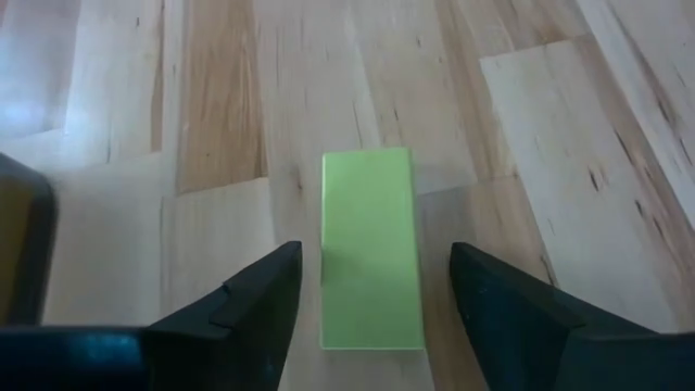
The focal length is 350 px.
Prompt: how far from the light green bar are the gripper tips right now
Response: 1 cm

